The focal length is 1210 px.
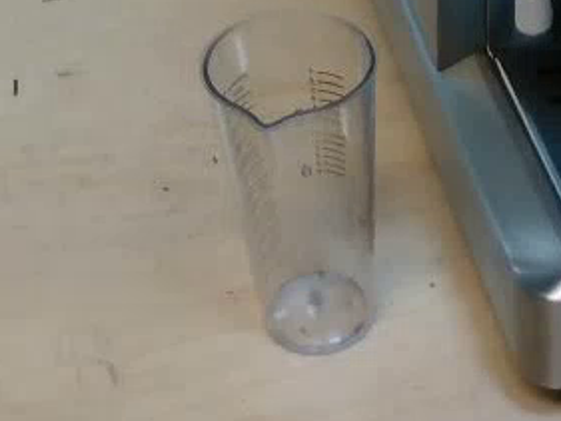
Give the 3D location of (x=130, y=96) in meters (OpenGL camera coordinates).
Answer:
(-0.065, 0.049, -0.546)

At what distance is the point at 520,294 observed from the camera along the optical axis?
1.247 feet

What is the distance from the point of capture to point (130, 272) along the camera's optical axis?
46.6cm

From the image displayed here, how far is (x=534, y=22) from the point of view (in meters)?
0.418

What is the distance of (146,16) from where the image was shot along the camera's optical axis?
23.24 inches

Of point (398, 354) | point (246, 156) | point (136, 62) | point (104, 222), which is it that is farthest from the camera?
point (136, 62)

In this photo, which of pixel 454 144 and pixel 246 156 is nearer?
pixel 246 156

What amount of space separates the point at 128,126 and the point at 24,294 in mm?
101

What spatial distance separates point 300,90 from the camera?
15.61 inches

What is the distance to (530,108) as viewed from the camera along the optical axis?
429 millimetres

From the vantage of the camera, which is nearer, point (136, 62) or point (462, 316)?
point (462, 316)

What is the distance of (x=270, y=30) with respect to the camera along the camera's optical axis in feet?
1.241

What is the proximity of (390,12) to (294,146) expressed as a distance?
18.3cm

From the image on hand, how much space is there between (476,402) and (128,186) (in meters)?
0.176

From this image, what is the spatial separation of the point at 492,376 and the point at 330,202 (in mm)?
89

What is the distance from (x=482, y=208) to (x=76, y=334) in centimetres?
15.3

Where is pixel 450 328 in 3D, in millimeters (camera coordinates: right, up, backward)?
(61, -42, -431)

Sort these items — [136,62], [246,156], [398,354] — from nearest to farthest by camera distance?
1. [246,156]
2. [398,354]
3. [136,62]

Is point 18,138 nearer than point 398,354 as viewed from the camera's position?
No

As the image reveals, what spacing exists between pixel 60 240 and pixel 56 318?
0.041 metres

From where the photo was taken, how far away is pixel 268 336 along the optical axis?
43.6 cm

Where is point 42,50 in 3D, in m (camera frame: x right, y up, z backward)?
(-0.107, 0.071, -0.575)

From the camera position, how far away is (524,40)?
45.4 centimetres
